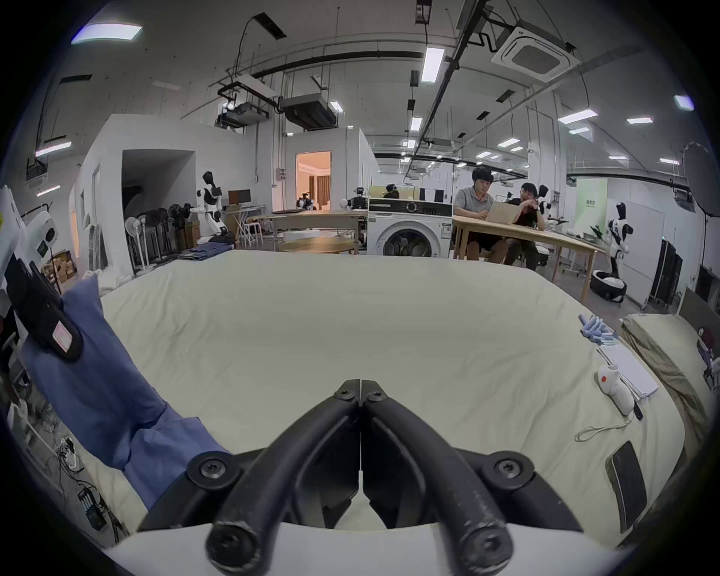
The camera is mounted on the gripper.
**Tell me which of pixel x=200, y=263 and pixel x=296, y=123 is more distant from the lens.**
Pixel x=296, y=123.

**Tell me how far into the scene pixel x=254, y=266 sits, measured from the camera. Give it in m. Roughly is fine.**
0.8 meters.

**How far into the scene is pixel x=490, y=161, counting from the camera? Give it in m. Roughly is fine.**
6.3 meters.

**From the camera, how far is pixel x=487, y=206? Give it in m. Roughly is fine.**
1.8 meters.

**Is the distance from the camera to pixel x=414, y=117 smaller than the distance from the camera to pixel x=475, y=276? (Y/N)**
N.

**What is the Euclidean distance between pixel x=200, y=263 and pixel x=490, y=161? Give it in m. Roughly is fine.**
9.3 meters.

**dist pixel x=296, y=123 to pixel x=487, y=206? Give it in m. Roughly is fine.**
5.4 meters.

